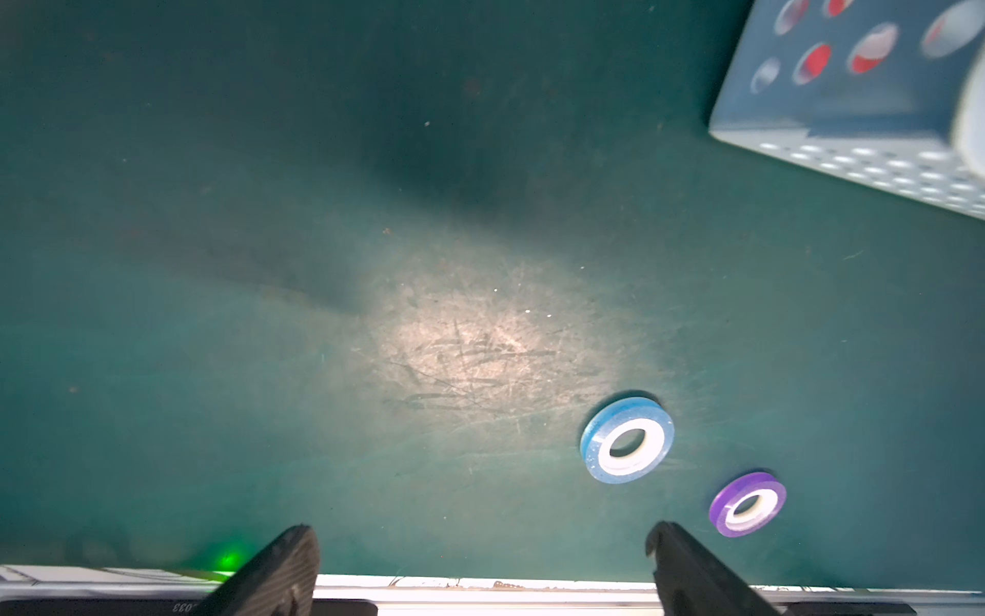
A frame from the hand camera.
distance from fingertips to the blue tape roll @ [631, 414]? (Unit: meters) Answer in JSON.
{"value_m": 0.123}
